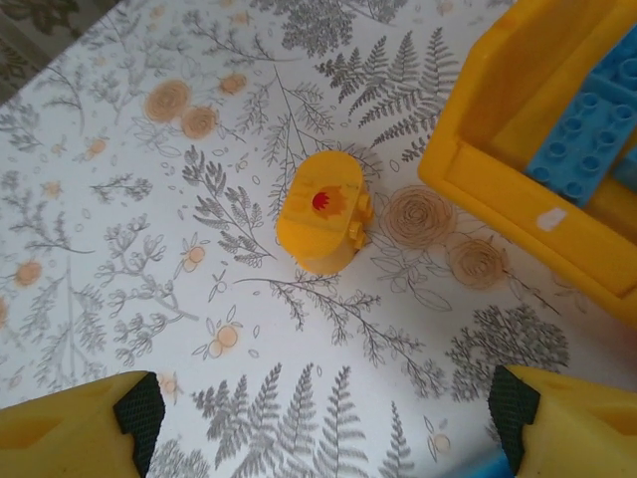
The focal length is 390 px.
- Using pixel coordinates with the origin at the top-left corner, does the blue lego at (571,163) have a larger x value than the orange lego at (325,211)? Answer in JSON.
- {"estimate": "yes"}
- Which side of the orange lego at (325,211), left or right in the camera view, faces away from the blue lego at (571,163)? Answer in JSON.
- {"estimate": "left"}
